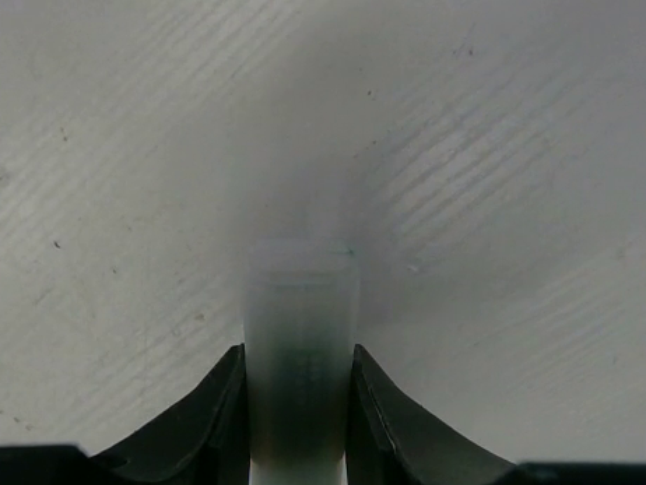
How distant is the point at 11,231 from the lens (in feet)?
0.49

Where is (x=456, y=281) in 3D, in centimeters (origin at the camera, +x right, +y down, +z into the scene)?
(3.7, 1.1, 15.6)

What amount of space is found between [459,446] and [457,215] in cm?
8.0

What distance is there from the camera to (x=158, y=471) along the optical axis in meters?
0.07

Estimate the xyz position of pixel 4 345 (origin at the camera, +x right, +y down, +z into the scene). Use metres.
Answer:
(-0.097, 0.031, 0.162)

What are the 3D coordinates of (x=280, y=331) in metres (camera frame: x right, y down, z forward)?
(-0.009, 0.019, 0.117)

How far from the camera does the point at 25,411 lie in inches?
6.69

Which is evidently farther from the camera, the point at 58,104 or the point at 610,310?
the point at 610,310

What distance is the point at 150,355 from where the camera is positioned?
16.3 cm

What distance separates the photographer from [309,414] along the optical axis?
0.406ft

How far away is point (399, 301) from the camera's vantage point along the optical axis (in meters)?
0.16

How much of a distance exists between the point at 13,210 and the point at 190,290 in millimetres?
53

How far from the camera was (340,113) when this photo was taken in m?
0.14

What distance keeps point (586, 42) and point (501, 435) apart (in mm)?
116

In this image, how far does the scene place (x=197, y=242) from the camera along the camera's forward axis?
151 millimetres

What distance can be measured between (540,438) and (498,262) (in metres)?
0.06

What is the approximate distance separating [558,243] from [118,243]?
121 mm

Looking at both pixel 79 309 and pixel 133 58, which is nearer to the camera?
pixel 133 58

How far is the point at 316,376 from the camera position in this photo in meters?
0.12

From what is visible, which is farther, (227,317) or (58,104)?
(227,317)

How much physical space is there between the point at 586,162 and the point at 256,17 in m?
0.09
